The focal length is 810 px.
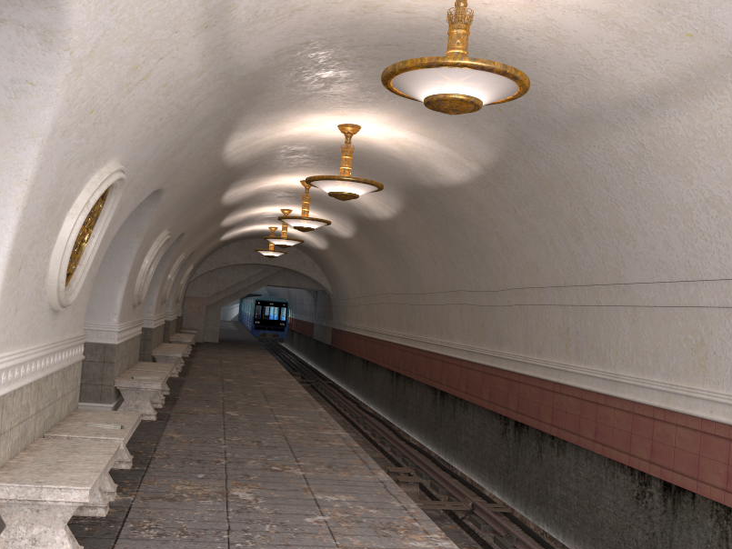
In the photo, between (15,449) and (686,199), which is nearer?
(15,449)

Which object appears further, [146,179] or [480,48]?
[146,179]

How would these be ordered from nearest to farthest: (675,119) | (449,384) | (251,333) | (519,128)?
(675,119) → (519,128) → (449,384) → (251,333)

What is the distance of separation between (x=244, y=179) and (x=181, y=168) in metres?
4.48

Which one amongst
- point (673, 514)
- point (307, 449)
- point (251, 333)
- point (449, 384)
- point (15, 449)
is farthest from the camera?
point (251, 333)

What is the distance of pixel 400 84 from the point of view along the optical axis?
552cm

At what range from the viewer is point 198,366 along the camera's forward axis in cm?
1942

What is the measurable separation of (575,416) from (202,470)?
4548mm

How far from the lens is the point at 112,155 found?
19.4 ft

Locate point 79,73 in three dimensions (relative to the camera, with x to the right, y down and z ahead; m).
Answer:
(-1.46, -1.03, 4.12)

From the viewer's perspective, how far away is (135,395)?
34.6 ft

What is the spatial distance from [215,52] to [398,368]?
1387 centimetres

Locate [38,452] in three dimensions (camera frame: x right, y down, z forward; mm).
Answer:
(-2261, 1227, 5486)

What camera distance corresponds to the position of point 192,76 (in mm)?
6002

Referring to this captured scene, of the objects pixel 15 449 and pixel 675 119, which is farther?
pixel 675 119

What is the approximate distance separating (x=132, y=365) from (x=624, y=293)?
771cm

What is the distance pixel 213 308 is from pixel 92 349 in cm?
2107

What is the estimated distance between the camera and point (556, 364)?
1027cm

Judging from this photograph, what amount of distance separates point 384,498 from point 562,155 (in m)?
3.82

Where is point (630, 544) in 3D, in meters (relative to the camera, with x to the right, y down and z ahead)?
(2.75, 2.81, 8.37)

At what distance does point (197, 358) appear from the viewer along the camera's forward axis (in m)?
22.0

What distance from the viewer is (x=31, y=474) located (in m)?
4.84

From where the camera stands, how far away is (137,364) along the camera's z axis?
12.9 meters
